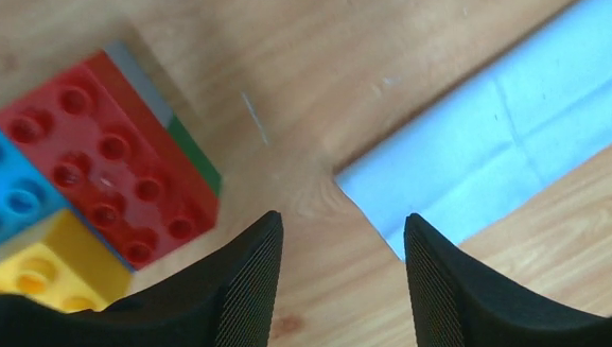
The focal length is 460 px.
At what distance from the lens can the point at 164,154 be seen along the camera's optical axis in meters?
0.147

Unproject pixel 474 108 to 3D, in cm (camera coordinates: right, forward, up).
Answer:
(7.1, 18.6, 2.7)

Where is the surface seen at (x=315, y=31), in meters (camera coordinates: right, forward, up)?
(0.004, 0.168, 0.053)

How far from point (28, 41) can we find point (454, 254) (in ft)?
0.504

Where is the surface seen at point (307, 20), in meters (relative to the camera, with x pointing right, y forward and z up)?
(0.001, 0.167, 0.056)

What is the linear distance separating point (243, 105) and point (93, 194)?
6.2 centimetres

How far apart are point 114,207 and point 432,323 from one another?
98 millimetres

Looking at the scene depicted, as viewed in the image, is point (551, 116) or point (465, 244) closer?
point (551, 116)

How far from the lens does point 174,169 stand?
0.148m

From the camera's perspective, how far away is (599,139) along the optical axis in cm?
19.8

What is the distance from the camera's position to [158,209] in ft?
0.486

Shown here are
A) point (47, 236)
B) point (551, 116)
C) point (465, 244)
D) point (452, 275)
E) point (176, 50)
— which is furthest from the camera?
point (465, 244)

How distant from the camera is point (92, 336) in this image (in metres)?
0.046

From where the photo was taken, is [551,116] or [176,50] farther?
[551,116]

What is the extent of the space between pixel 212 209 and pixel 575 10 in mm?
160

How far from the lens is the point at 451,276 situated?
8.9cm

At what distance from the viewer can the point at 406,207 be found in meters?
0.202

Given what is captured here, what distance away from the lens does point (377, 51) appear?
174 millimetres

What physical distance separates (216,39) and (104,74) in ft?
0.144

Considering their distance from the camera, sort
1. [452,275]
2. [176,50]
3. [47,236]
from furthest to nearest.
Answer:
[176,50]
[47,236]
[452,275]

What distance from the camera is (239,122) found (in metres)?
0.180

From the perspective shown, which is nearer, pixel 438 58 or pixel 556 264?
pixel 438 58

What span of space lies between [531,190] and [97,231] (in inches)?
7.10
